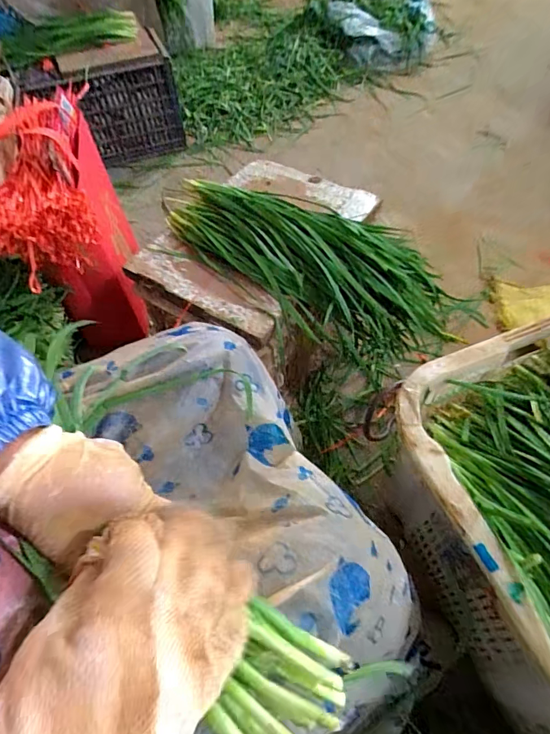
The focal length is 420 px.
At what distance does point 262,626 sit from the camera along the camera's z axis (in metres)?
0.257

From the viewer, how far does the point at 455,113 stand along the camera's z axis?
137.8 cm

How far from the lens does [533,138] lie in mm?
1138

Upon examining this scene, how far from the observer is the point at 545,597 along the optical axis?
385 millimetres

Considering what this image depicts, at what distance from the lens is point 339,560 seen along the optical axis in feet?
1.018

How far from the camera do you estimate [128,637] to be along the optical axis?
0.173m

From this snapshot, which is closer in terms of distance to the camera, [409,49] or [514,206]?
[514,206]

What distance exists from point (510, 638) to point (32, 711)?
47.1cm

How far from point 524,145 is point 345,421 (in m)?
0.938

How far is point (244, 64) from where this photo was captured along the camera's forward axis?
156.9 centimetres

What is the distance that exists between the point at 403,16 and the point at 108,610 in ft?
6.452

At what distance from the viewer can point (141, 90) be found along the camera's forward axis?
118.6cm

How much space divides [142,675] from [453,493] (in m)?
0.349

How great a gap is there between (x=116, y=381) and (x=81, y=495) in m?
0.146

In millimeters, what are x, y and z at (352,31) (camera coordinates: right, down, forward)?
(280, -1216, 1520)

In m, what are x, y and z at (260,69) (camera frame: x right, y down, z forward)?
(-0.055, -1.081, 1.526)

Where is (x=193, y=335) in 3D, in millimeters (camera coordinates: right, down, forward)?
(-83, -32, 424)

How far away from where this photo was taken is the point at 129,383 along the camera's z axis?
1.257 ft

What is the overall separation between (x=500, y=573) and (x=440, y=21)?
1.823 m

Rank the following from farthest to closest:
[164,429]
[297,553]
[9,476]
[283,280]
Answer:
[283,280], [164,429], [297,553], [9,476]

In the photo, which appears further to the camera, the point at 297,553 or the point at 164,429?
the point at 164,429

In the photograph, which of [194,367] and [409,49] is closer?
[194,367]

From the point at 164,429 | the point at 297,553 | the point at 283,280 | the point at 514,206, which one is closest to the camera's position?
the point at 297,553
